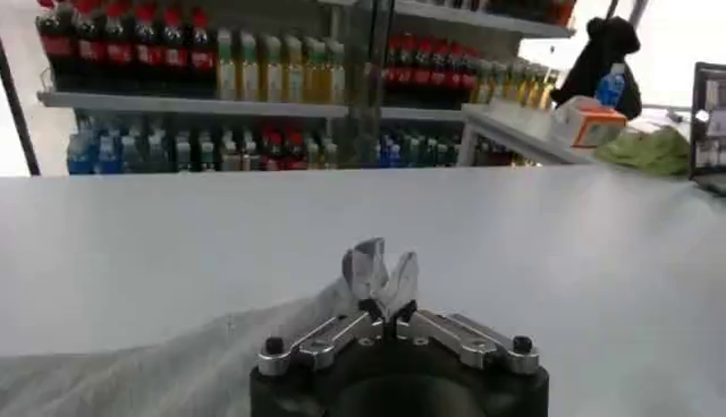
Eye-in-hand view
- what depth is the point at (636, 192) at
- 714 mm
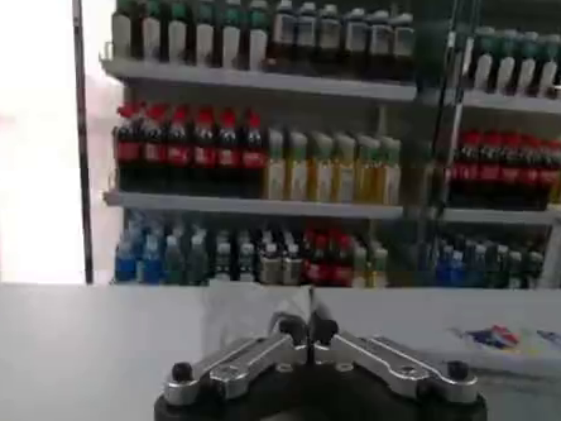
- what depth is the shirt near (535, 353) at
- 402 mm
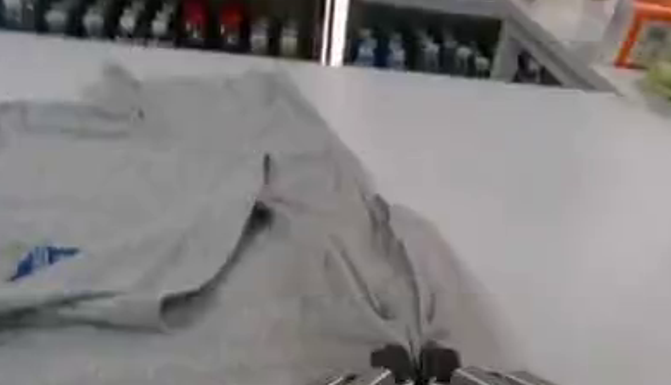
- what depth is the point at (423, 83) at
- 636 mm
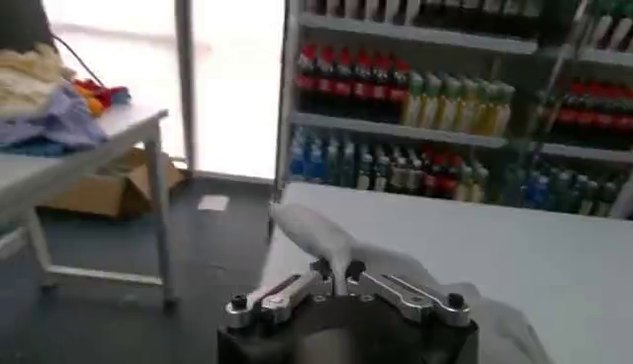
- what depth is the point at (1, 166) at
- 542 mm
